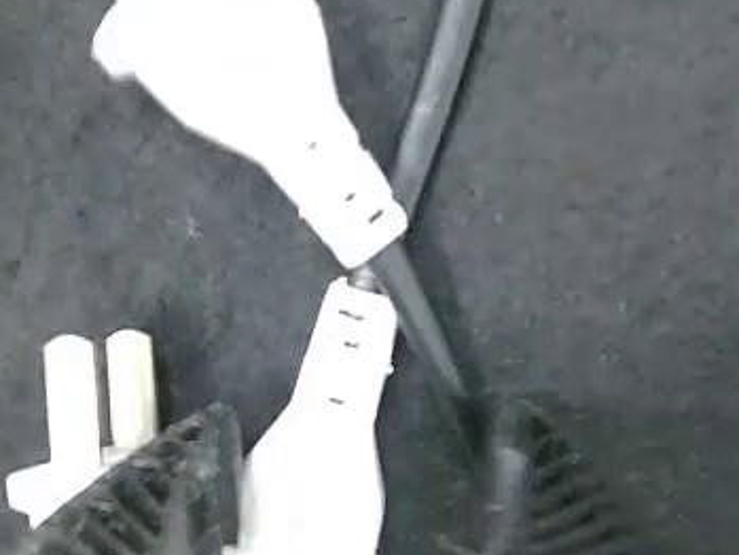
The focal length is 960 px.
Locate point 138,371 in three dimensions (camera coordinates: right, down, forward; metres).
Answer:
(-0.029, 0.012, 0.119)

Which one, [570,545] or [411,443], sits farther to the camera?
[411,443]

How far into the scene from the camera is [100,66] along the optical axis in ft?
0.384

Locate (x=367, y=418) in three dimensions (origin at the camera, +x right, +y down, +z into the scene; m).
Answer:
(0.000, 0.018, 0.120)

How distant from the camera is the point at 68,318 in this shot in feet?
0.401

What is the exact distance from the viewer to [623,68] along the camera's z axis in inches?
4.59

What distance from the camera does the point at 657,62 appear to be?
4.58 inches

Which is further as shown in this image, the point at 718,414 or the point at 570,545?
the point at 718,414

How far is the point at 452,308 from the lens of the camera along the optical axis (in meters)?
0.121

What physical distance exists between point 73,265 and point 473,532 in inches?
2.46

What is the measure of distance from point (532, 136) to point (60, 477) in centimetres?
7.2

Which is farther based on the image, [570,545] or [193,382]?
[193,382]

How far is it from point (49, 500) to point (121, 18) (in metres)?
0.060

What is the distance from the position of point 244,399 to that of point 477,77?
5.0 cm

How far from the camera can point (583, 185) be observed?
0.119 meters

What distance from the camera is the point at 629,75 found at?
11.7 centimetres

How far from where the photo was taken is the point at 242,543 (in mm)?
123

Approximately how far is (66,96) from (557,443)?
0.239 feet

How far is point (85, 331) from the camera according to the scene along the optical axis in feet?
0.402

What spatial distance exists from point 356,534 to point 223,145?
0.168 ft

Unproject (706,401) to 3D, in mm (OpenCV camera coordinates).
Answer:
(42, 16, 123)
